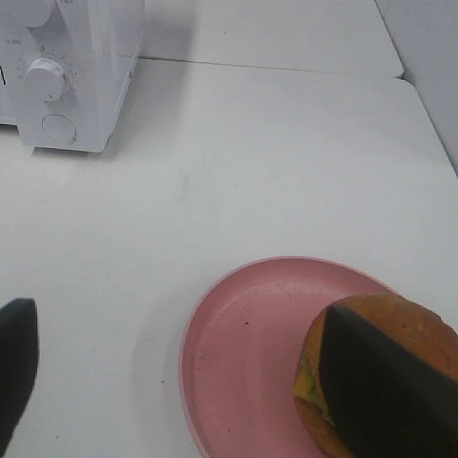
Input: How far left or right of the fingertips is the round control located at (44, 76), in mm? Reply in plain English.
Output: 125mm to the left.
Input: Please report the distance between the lens and the pink plate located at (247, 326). [mm] Reply in plain English.
Output: Maybe 393mm.
Input: How far must you still advance to be level with the round control located at (44, 76), in mm? Reply in plain English.
Output: Approximately 367mm.
